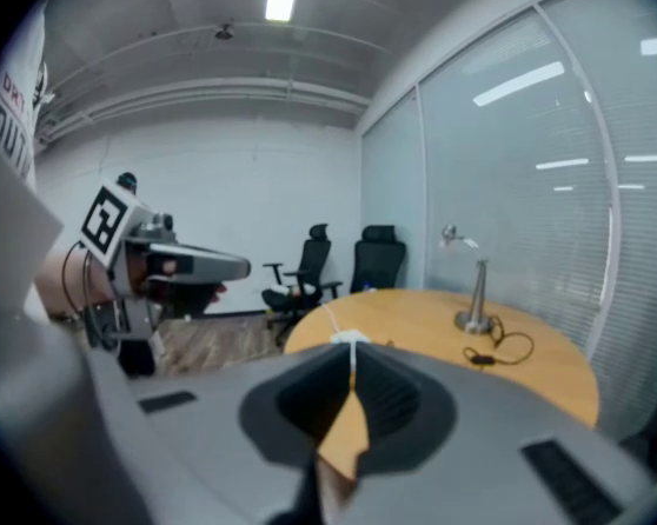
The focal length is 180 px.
nearest to cam (the strip at (350, 337)|the spot at pixel (234, 346)) ... the strip at (350, 337)
nearer the camera, the lamp at (477, 288) or the spot at pixel (357, 273) ... the lamp at (477, 288)
depth reading for the spot at pixel (345, 167) ... 2.24 meters
viewer distance to the spot at pixel (224, 225) ... 2.04 meters
the spot at pixel (299, 163) depth value ... 2.12 meters
camera range to the spot at pixel (257, 310) ... 2.27 meters
the spot at pixel (320, 173) depth (from camera) ... 2.19 meters
est. distance the strip at (350, 337) to the spot at pixel (345, 167) ... 2.32 meters
